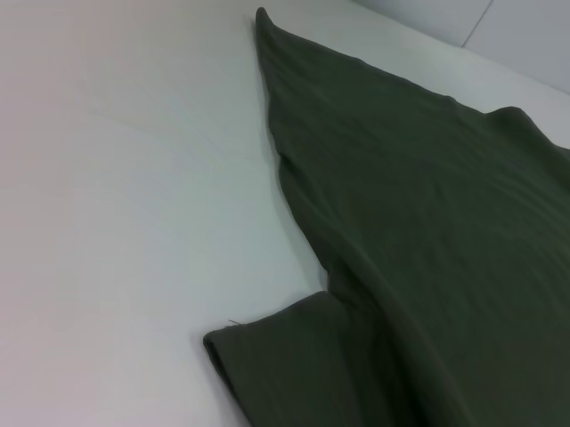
**What depth does the camera see point [269, 149] at? Report lengths in meters.**
0.413 metres.

**Need depth of point [258, 322] from the camera. Report lengths in meters.**
0.277 metres.

**Tell me how far into the scene point [472, 366] sits, measured from the camera. Report lengths in meters.**
0.312 metres.

**From where the camera is, is point [451, 283] the more distant one compared to point [379, 165]? Return a boolean.**
False

